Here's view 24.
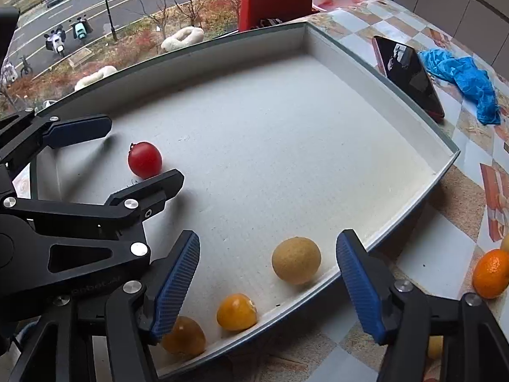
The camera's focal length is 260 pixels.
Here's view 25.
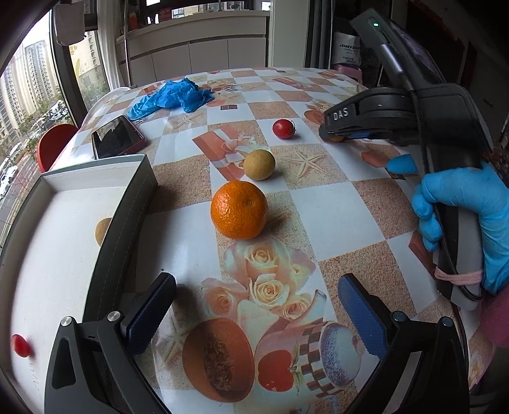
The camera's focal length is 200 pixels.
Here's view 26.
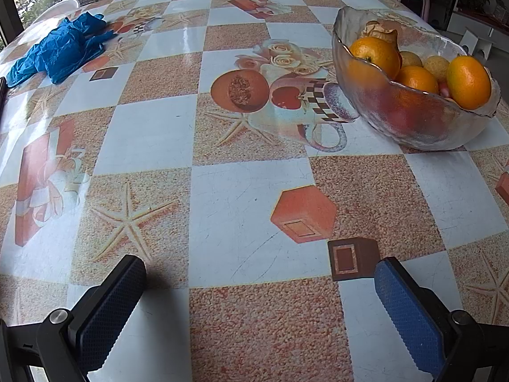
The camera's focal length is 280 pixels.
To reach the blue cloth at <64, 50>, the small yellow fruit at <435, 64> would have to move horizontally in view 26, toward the left.
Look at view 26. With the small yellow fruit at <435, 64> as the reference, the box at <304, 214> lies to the left in the picture.
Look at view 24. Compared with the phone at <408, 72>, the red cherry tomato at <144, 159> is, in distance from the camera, closer.
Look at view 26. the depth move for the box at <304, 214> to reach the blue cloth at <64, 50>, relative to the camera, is farther
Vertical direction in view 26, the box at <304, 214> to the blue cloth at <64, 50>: up.
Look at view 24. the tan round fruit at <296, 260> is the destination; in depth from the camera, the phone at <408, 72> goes closer
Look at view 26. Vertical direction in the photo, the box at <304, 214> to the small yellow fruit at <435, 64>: up.
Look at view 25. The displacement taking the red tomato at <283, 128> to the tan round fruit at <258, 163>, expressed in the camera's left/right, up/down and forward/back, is 28 mm left, 54 mm down and 45 mm back.
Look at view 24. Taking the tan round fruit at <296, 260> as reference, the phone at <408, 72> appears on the right side in the photo.
